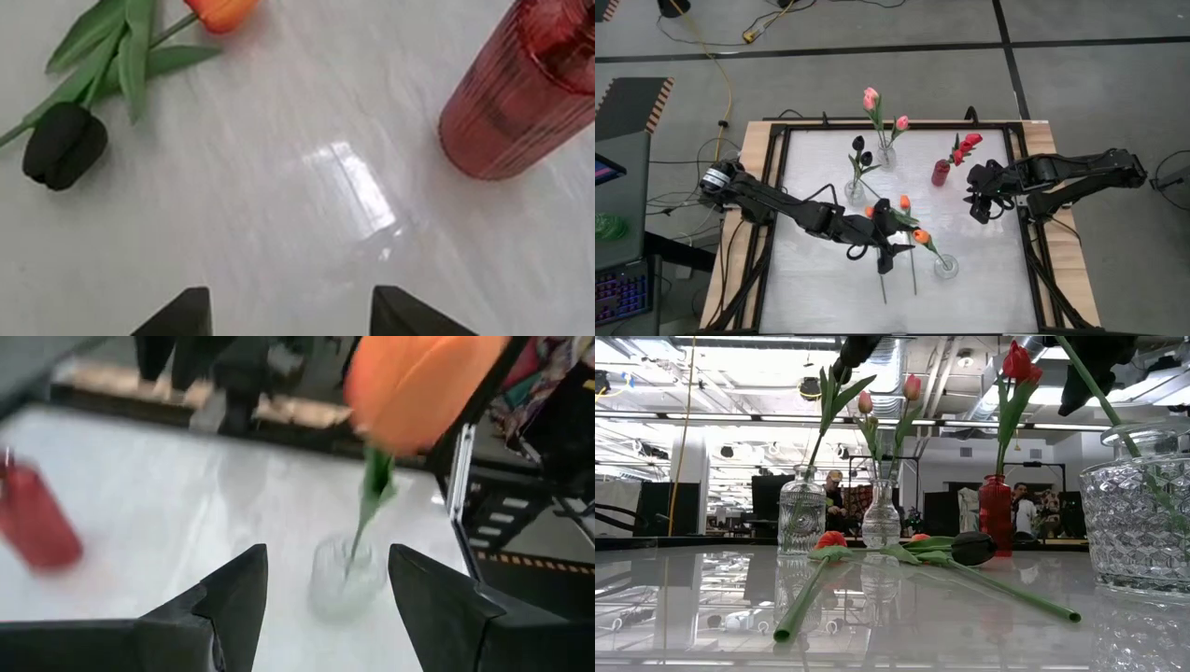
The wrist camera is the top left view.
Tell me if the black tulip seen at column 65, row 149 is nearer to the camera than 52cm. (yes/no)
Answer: Yes.
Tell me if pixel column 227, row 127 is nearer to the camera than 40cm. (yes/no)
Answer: Yes.
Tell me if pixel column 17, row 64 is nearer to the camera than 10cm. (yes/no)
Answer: No.
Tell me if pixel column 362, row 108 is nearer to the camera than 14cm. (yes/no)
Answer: No.
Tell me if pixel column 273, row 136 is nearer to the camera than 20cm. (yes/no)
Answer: No.
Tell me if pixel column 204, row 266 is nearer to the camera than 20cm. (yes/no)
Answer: No.
